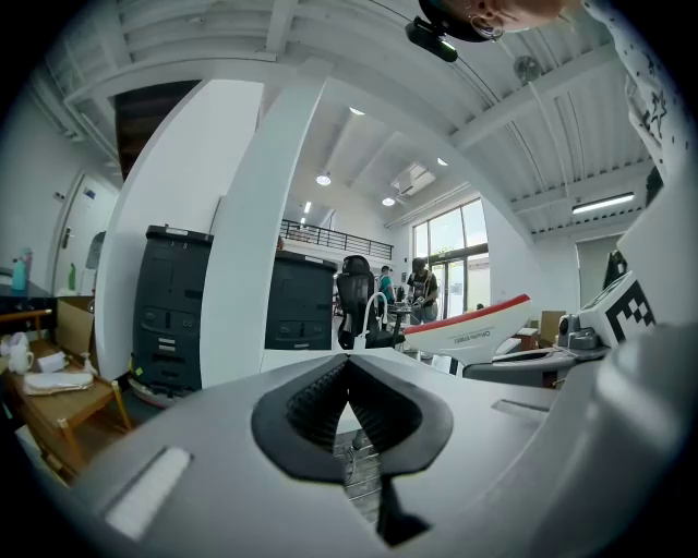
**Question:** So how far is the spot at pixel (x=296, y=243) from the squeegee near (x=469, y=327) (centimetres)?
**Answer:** 594 cm

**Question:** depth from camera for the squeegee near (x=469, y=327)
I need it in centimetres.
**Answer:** 15 cm

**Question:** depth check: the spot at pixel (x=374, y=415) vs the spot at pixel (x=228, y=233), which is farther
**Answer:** The spot at pixel (x=228, y=233)

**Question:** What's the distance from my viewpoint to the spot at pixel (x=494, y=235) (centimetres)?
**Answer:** 375 cm

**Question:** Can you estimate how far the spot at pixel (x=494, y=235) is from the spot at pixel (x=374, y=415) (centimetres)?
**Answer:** 568 cm

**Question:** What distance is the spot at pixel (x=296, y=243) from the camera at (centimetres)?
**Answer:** 562 cm

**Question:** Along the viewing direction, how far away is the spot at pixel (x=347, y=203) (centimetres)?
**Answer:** 665 cm

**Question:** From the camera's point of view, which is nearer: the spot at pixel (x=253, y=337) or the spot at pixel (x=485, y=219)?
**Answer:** The spot at pixel (x=253, y=337)

